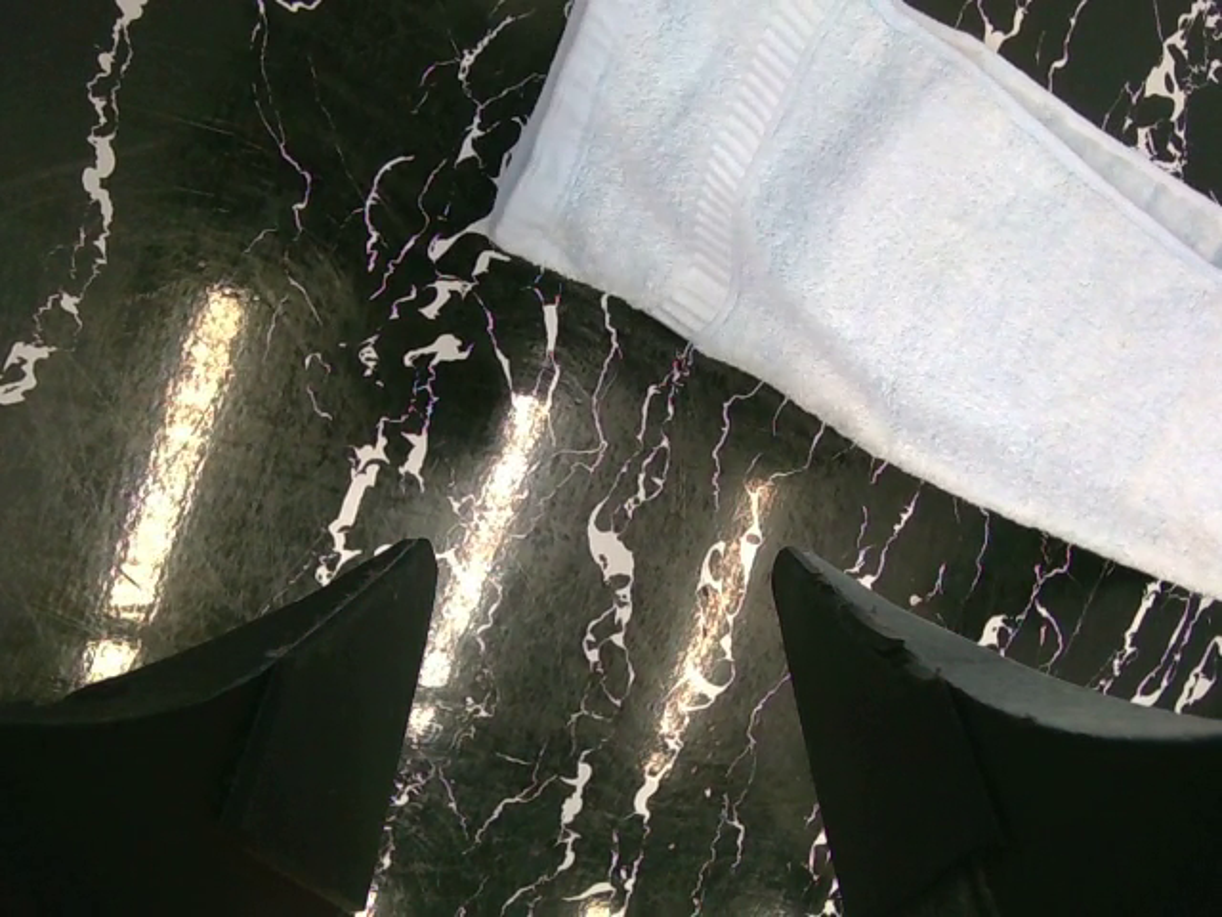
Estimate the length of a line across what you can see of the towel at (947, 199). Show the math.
Real size ~ 16.9 cm
Edge pixels: (834, 426), (1013, 69)
Apparent size = sqrt((1013 - 834)**2 + (426 - 69)**2) = 399 px
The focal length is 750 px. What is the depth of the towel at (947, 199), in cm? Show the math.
Distance = focal length * real size / apparent size = 750 * 16.9 / 399 = 31.8 cm
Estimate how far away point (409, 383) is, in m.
0.262
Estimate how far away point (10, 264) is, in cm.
21.9
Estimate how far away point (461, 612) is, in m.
0.285
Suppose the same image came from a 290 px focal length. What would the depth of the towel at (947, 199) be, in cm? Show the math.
Distance = focal length * real size / apparent size = 290 * 16.9 / 399 = 12.3 cm
